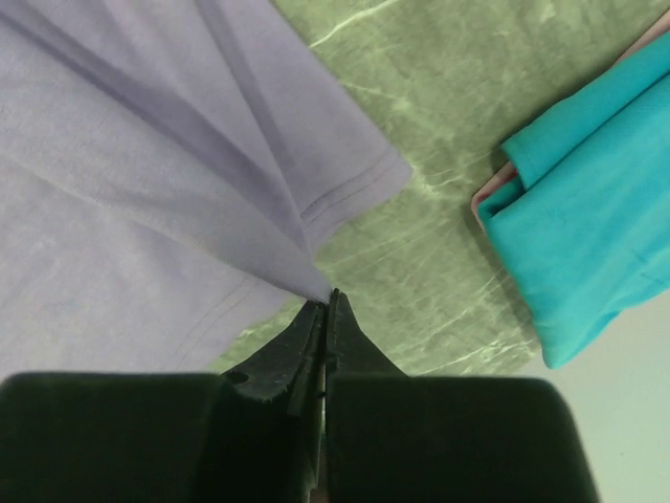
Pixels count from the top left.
(1) How far would the fingers have to move in a straight line to touch the lavender cloth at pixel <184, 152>?
Solution: 7.6 centimetres.
(2) Distance, please: fingertips to the fabric at pixel <578, 230>.
Solution: 15.6 centimetres.
